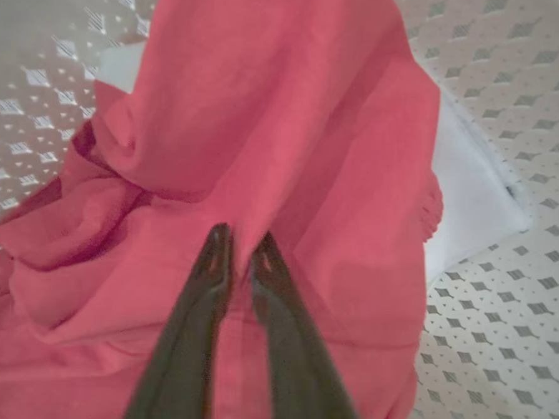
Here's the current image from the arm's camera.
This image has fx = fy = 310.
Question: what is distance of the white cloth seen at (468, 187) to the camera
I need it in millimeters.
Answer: 175

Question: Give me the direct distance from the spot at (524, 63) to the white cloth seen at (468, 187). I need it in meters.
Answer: 0.075

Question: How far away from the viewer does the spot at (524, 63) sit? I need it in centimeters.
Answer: 11.3

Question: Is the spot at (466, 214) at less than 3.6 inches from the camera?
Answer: No

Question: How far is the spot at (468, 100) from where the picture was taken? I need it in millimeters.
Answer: 140

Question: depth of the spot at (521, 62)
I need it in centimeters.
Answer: 11.3

